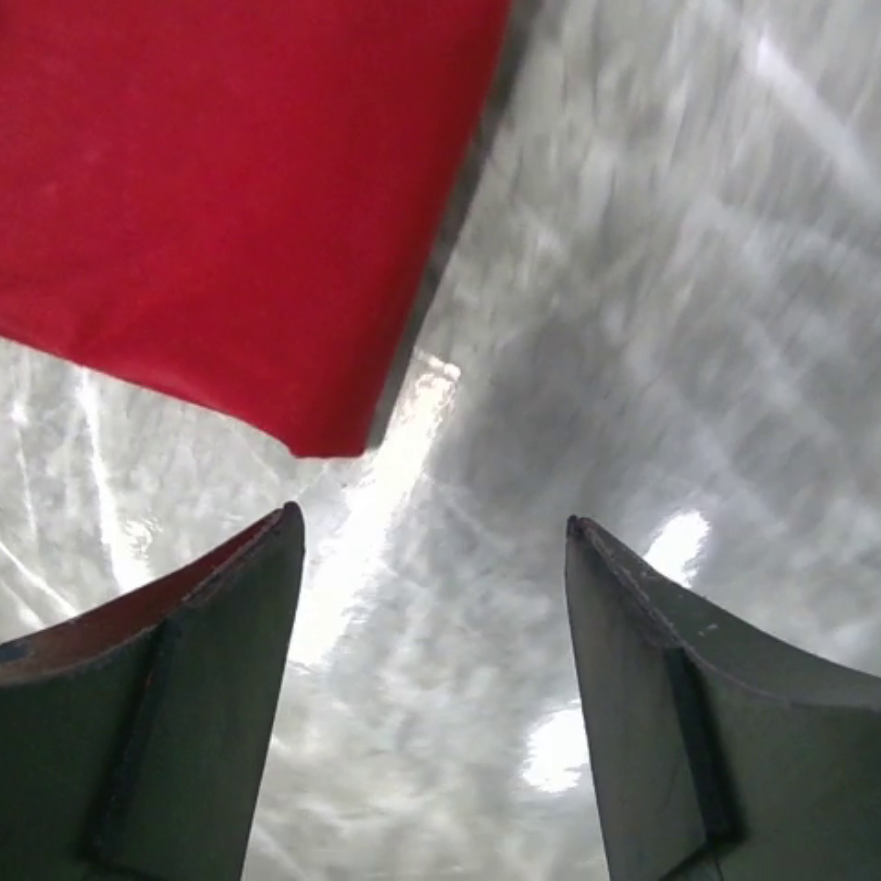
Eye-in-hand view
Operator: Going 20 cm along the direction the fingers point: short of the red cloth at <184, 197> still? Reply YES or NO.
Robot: NO
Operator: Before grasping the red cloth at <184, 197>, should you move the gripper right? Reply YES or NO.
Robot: NO
